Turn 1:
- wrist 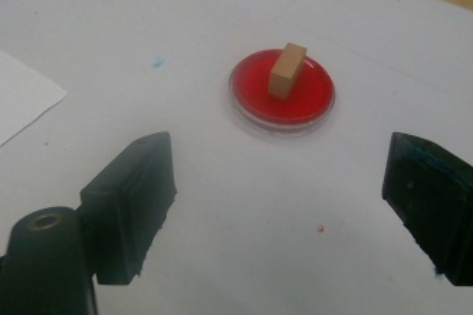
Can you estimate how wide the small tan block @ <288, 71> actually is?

1.7 cm

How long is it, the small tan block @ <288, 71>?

4.1 cm

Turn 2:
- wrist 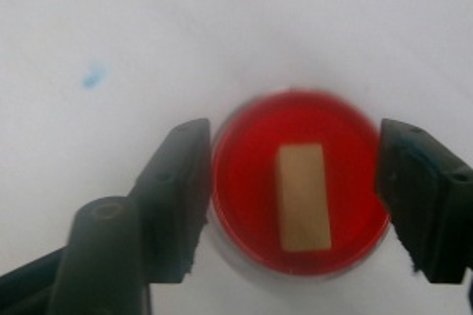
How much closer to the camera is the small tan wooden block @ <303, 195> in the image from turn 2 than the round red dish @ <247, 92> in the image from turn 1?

10.5 cm

